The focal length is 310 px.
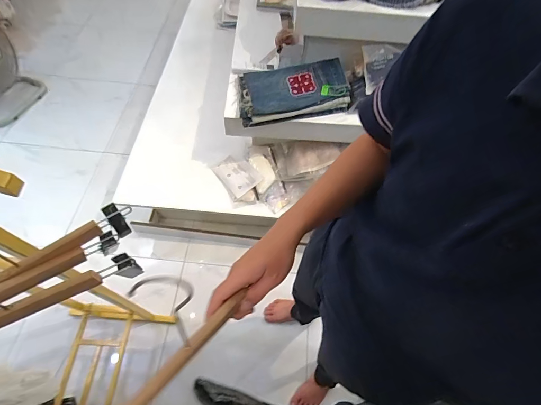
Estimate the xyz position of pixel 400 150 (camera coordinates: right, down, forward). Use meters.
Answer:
(0.133, -0.053, 0.317)

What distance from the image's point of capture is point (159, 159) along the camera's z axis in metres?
1.328

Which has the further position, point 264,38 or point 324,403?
point 264,38

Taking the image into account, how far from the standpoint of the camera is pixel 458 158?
0.785 ft

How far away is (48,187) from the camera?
4.969 feet

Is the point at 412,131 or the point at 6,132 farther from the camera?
the point at 6,132

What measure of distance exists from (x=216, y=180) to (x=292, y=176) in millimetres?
325

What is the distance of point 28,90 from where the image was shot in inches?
72.14

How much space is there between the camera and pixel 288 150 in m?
1.336

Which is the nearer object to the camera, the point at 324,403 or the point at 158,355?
the point at 324,403

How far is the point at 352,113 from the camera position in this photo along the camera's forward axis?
1.163m

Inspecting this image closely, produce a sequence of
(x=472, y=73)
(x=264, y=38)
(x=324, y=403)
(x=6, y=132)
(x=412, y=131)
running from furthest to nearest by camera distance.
(x=6, y=132), (x=264, y=38), (x=324, y=403), (x=412, y=131), (x=472, y=73)

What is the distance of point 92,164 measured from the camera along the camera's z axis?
166.9 centimetres

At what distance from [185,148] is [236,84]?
1.269ft

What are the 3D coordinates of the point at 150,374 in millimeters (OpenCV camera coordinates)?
(-477, 684, 1238)

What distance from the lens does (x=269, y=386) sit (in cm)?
121.3

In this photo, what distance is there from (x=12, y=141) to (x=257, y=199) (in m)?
1.414

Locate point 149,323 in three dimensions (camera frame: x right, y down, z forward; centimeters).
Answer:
(-50.8, 50.8, 130.0)

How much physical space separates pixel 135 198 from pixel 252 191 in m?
0.463

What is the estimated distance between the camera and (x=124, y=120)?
1.915m

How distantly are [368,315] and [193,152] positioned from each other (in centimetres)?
113.1

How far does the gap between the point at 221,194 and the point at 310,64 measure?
629 millimetres

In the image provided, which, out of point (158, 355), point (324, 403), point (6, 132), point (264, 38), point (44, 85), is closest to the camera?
point (324, 403)
